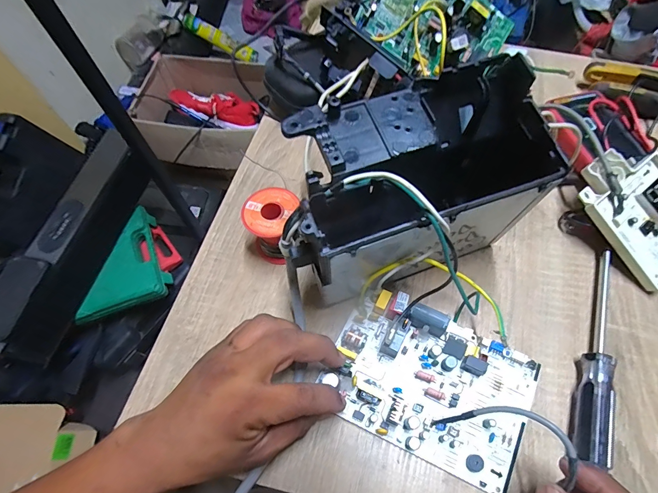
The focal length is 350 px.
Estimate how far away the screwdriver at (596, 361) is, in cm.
30.8
